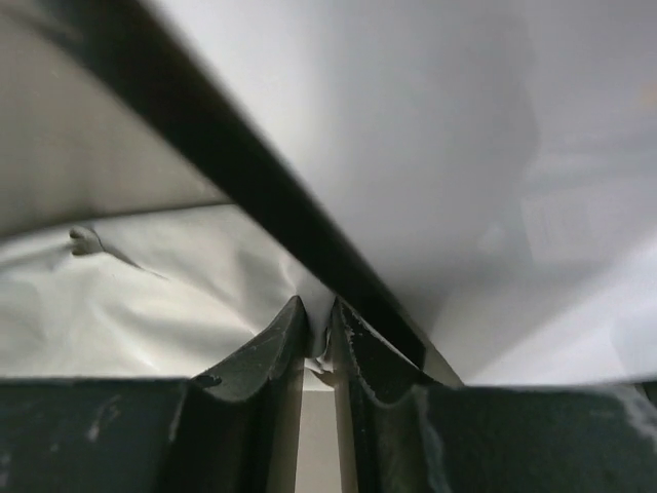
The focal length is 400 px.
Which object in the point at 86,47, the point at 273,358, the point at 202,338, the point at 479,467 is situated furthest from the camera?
the point at 202,338

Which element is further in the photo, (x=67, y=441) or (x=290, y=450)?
(x=290, y=450)

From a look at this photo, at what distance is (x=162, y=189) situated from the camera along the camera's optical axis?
14.7cm

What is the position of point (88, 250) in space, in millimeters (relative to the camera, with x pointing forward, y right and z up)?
(167, -100, 0)

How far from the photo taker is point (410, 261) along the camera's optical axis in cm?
13.6

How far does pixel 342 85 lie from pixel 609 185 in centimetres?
8.0

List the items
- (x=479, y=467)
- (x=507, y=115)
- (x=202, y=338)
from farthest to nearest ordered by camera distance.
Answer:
1. (x=202, y=338)
2. (x=507, y=115)
3. (x=479, y=467)

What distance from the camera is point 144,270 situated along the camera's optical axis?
16.5cm

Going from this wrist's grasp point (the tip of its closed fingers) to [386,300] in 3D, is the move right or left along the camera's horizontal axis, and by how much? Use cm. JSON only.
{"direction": "right", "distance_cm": 2.5}

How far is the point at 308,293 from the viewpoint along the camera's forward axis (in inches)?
5.96

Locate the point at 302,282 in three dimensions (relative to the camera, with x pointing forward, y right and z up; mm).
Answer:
(150, -10, -12)

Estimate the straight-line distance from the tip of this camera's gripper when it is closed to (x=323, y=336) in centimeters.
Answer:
1.7

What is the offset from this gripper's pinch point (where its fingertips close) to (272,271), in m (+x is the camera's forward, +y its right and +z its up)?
(0.002, -0.017, 0.012)

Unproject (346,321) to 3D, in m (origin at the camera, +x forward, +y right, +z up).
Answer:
(0.114, 0.005, -0.020)

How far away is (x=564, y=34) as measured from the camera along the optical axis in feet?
0.326

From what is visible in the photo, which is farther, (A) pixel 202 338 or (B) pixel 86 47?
(A) pixel 202 338

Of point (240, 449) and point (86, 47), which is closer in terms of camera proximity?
point (240, 449)

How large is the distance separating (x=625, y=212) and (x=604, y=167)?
15mm

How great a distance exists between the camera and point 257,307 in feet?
0.524

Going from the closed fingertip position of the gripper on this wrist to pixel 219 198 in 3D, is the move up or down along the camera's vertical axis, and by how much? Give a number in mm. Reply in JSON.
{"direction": "up", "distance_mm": 38}

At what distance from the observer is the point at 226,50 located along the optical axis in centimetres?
12.1

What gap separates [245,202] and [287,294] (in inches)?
1.50

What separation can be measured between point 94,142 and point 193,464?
14.3 centimetres

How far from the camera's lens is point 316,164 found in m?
0.129

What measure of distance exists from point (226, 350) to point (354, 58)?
12.6cm

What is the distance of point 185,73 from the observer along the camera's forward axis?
0.127 metres

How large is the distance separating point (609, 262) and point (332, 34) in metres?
0.105
